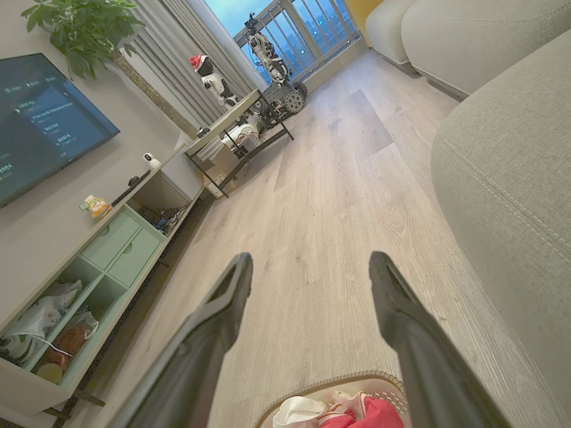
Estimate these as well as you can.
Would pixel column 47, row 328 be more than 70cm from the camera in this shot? Yes.
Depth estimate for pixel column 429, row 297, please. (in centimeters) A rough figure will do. 63cm.
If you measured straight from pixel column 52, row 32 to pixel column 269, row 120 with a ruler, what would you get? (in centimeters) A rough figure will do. 208cm.
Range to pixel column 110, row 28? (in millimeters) 2977mm.
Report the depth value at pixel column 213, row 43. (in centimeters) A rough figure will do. 347cm.
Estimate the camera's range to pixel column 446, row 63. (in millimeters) 950mm.
